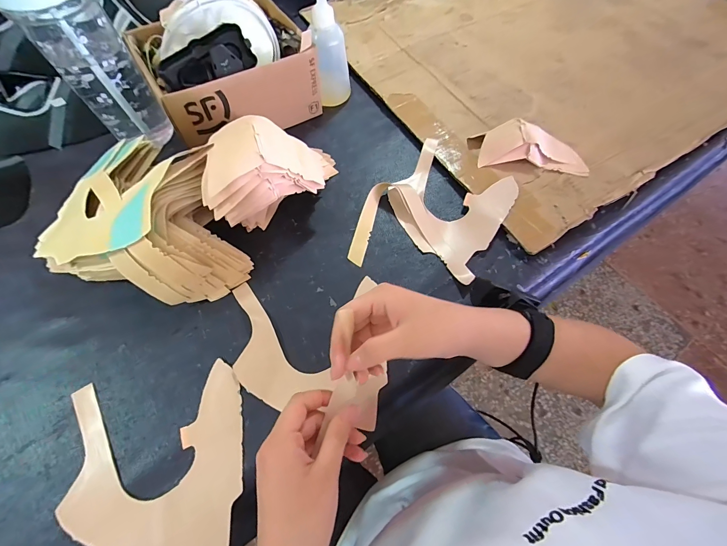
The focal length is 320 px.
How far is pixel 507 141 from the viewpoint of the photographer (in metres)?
0.424

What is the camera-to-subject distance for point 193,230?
351mm

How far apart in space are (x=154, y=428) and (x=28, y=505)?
10.7 centimetres

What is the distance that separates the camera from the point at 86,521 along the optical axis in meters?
0.271

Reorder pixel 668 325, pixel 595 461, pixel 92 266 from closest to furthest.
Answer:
pixel 595 461
pixel 92 266
pixel 668 325

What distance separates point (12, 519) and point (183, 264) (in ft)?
0.831

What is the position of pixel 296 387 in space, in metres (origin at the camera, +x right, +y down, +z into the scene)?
(-0.068, 0.116, 0.322)

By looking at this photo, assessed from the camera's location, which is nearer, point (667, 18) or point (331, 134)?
point (331, 134)

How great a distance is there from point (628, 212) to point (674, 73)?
32.0 centimetres

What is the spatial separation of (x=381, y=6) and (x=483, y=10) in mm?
194

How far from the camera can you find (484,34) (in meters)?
0.567

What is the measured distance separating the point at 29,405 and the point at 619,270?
168.3 cm

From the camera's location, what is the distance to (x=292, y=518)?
0.686ft

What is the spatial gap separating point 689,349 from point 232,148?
1.635 meters

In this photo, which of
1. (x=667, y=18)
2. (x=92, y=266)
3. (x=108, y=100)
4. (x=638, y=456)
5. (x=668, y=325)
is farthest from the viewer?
(x=668, y=325)

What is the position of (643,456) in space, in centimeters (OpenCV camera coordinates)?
(20.5, 13.5, 23.2)

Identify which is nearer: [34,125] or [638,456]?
[638,456]

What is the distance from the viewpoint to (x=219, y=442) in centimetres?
29.9

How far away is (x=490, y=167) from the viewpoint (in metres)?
0.434

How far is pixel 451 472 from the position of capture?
0.379m

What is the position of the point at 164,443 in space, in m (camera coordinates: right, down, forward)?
(-0.189, 0.162, 0.300)

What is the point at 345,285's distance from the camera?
1.230ft

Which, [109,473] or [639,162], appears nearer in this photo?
[109,473]
